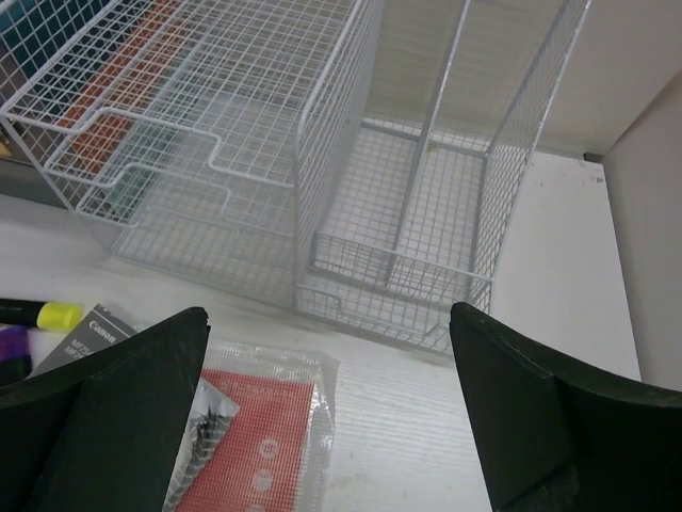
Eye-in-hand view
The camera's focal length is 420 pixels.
1. distance camera the spot at pixel <519, 133>
The photo places the spot at pixel <519, 133> at a depth of 19.0 in.
2. Compute the depth of the spot at pixel <391, 120> in camera coordinates.
The spot at pixel <391, 120> sits 23.7 in from the camera.
3. So how far away from us is the spot at pixel <459, 66> in this picture?
Seen from the camera, the spot at pixel <459, 66> lies at a depth of 20.6 in.
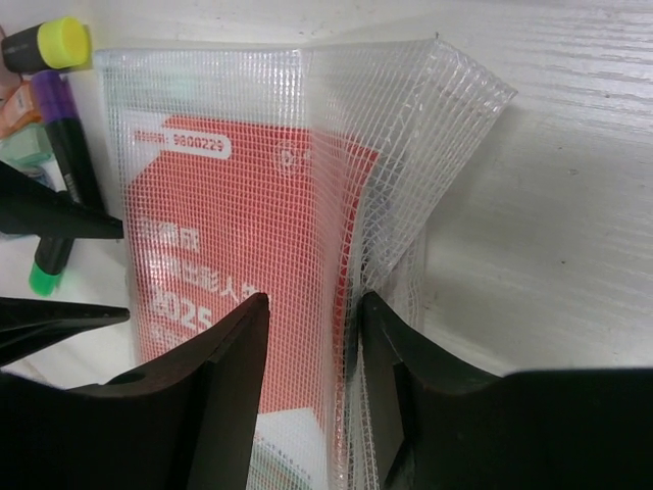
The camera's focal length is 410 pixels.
4. distance camera the spot at pixel <241, 155>
The photo places the spot at pixel <241, 155> at a depth of 7.5 in.
5. Compute the depth of the spot at pixel <257, 470> in camera coordinates.
The spot at pixel <257, 470> sits 9.4 in from the camera.
6. So how far away from us is the spot at pixel <155, 286> in this picture?
Seen from the camera, the spot at pixel <155, 286> lies at a depth of 10.1 in.
